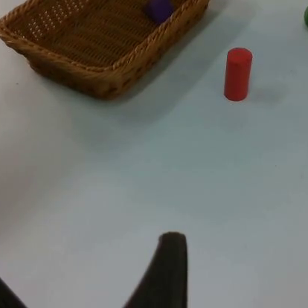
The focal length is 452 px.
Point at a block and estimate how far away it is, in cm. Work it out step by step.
Location: (159, 7)
Edge pixels: (148, 17), (171, 1)
Size in the image = sqrt((171 - 148)^2 + (17 - 1)^2) = 28 px
Physical size: about 4.0 cm
Distance = focal length * physical size / size in the image = 452 * 4.0 / 28 = 64.6 cm
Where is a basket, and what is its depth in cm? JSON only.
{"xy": [64, 65], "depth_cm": 51.4}
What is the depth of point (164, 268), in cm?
9.5
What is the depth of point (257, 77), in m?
0.591
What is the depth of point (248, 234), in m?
0.440
